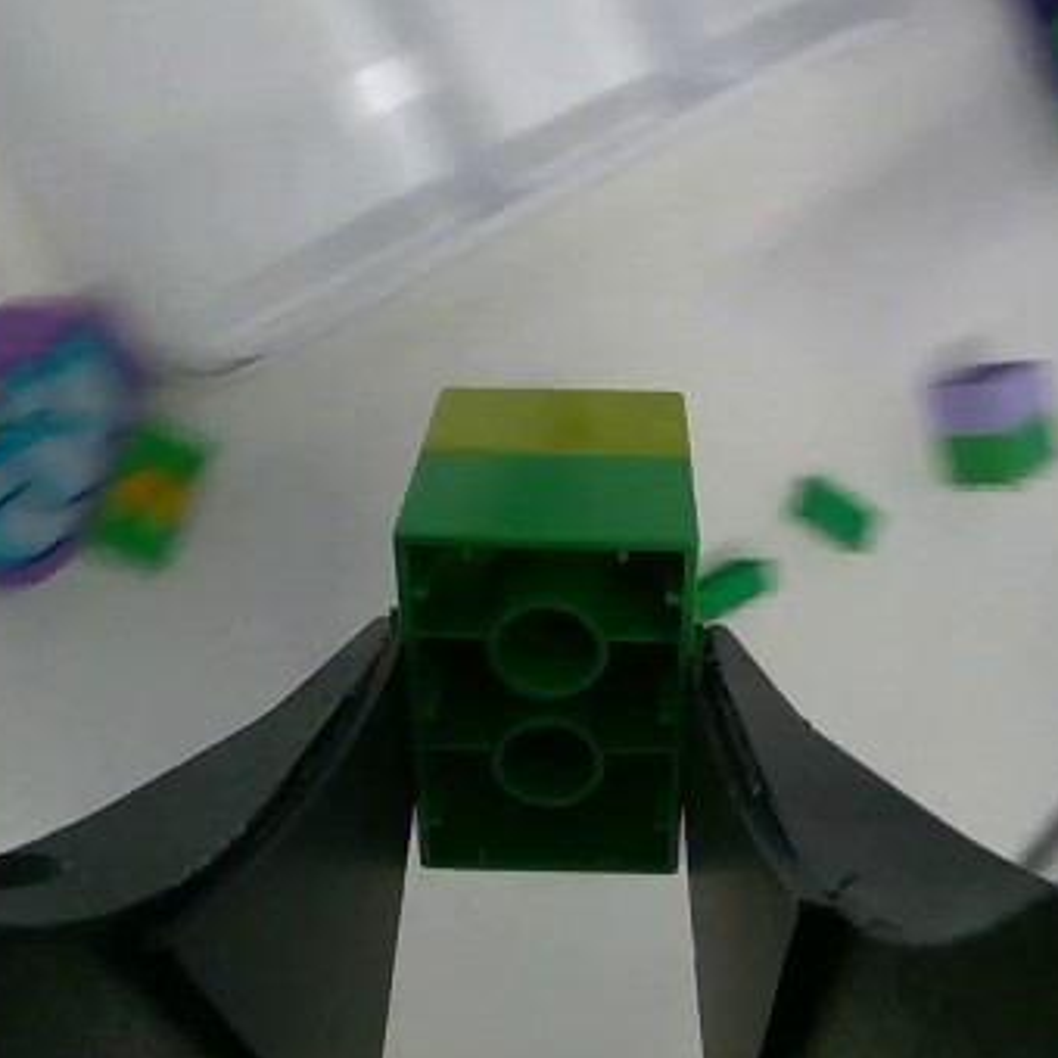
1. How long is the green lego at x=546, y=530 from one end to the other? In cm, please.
5.8 cm
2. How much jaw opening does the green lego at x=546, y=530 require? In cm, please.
3.1 cm
